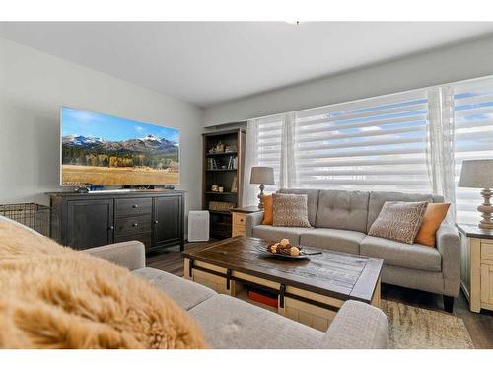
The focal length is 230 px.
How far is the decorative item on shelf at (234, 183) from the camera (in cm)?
409.0
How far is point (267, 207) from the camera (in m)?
2.950
